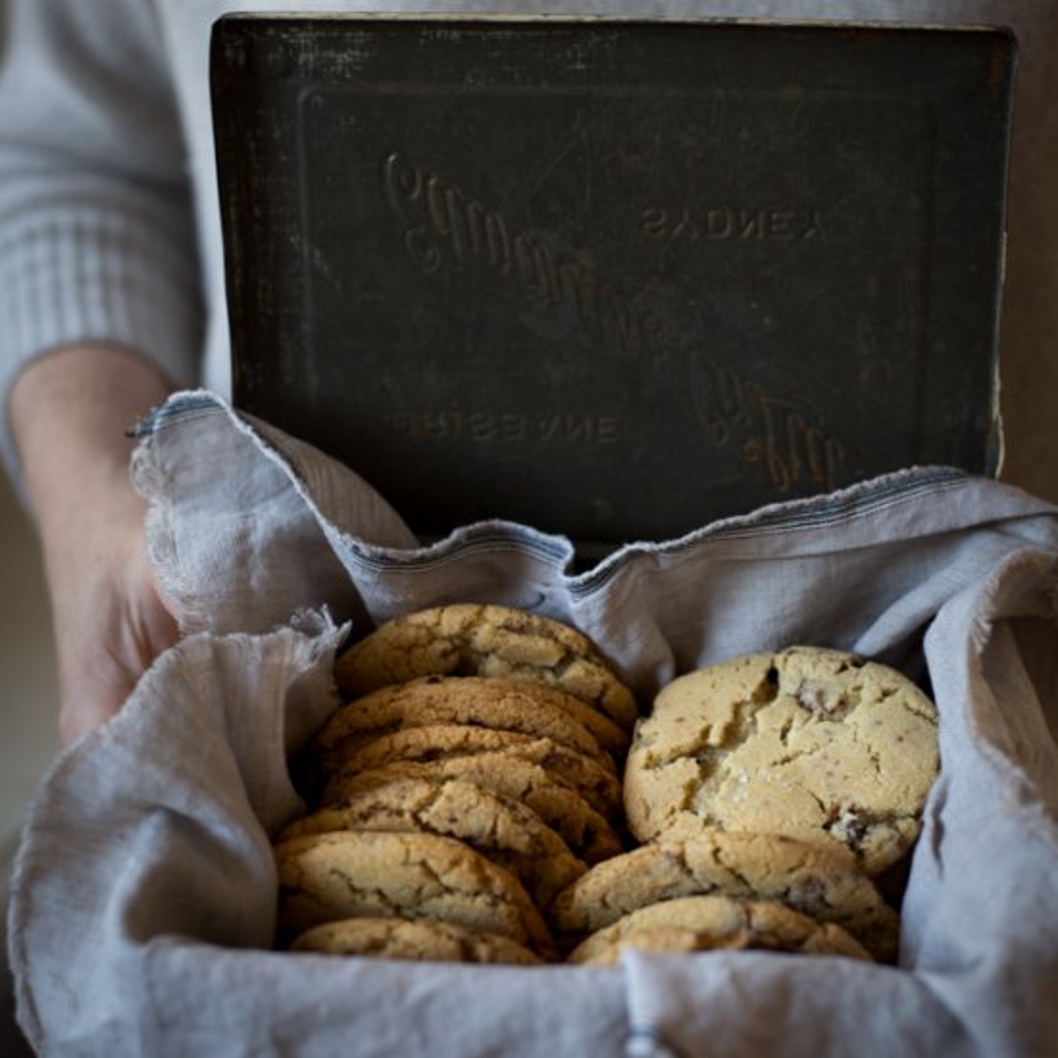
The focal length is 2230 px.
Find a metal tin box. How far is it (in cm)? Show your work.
Location: (616, 258)
Endpoints: (229, 247), (997, 270)
Size in the image = √((997 - 229)² + (270 - 247)²) = 768 px
Physical size ≈ 22.5 cm
Depth = focal length · physical size / size in the image = 2230 · 22.5 / 768 = 65.3 cm
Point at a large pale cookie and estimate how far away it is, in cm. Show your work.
Location: (731, 878)
Endpoints: (574, 881), (878, 893)
Size in the image = √((878 - 574)² + (893 - 881)²) = 304 px
Physical size ≈ 7.4 cm
Depth = focal length · physical size / size in the image = 2230 · 7.4 / 304 = 54.3 cm
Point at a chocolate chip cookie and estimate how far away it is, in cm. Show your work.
Location: (789, 755)
Endpoints: (631, 755), (935, 755)
Size in the image = 935 - 631 = 304 px
Physical size ≈ 8.1 cm
Depth = focal length · physical size / size in the image = 2230 · 8.1 / 304 = 59.4 cm
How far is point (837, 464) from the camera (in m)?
0.666
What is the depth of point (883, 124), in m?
0.634
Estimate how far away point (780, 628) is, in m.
0.642
